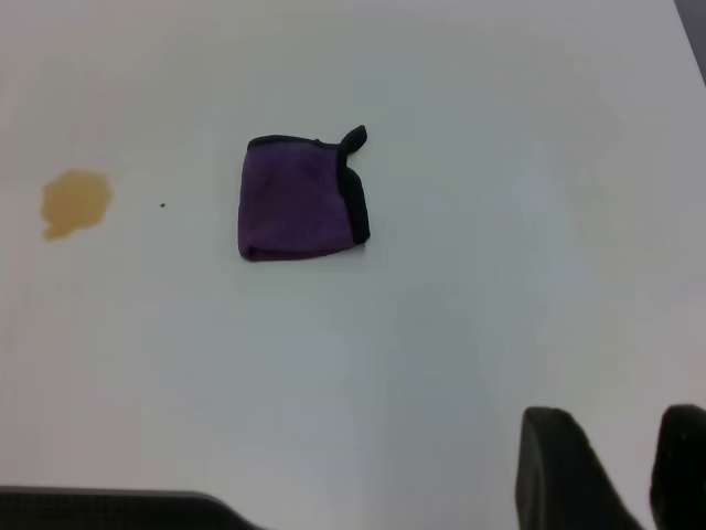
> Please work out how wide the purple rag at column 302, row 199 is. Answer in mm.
Just about 106 millimetres.
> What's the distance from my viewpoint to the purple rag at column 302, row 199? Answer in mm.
Its depth is about 577 millimetres.
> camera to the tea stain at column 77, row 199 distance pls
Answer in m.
The tea stain at column 77, row 199 sits about 0.596 metres away.
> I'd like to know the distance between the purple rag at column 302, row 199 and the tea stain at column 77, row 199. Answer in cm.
About 20.0 centimetres, straight-line.
